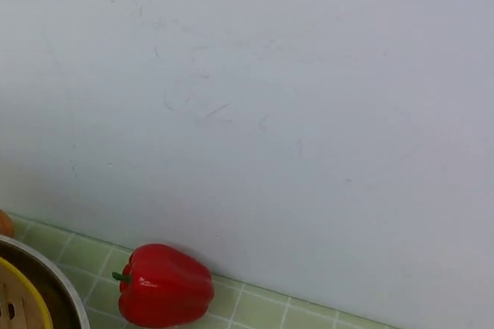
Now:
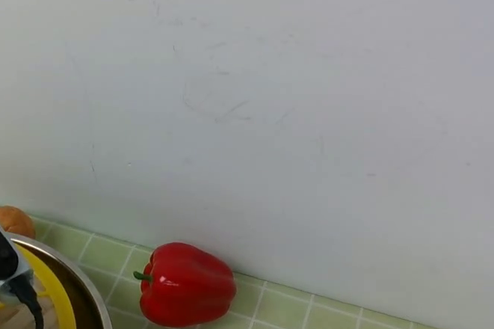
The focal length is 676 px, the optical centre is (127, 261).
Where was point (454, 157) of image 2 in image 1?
[430, 163]
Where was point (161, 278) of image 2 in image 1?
[139, 279]
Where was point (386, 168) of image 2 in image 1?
[363, 173]
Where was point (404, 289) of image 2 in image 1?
[380, 293]
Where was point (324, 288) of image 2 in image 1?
[301, 291]
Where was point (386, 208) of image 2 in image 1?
[362, 212]
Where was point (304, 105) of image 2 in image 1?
[283, 108]
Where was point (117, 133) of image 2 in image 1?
[98, 133]
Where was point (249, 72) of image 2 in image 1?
[229, 75]
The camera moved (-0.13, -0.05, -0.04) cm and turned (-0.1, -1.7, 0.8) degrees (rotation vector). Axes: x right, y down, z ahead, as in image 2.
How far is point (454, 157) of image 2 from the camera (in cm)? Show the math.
Same point in image 1: (430, 163)
Lens distortion: small
With the camera's turn undone = (430, 163) rotated by (0.1, 1.7, -0.8) degrees = (453, 156)
Parallax in x = 453 − 454 = -1 px, too small to triangulate
Depth ≈ 51.3 cm
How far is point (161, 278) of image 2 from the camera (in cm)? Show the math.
Same point in image 1: (139, 279)
Lens distortion: small
With the camera's turn undone = (139, 279) rotated by (0.1, 1.7, -0.8) degrees = (159, 278)
Parallax in x = 159 − 161 = -2 px, too small to triangulate
Depth ≈ 61.7 cm
